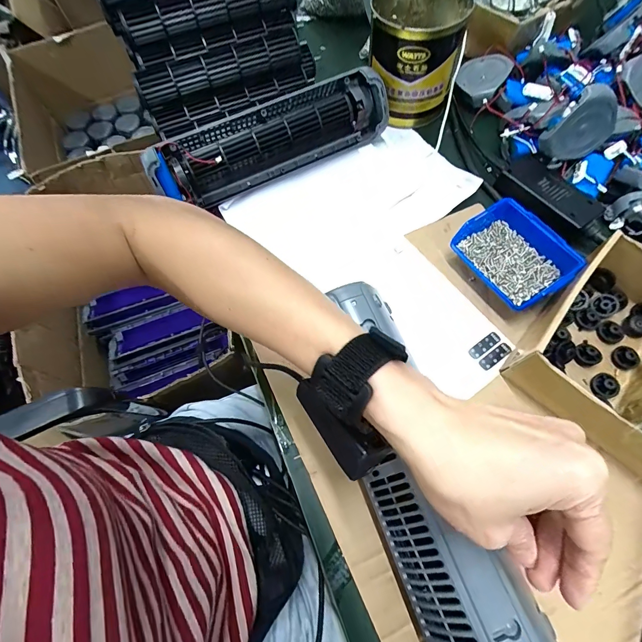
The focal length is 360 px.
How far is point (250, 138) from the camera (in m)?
0.424
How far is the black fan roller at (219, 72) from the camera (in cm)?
47.5
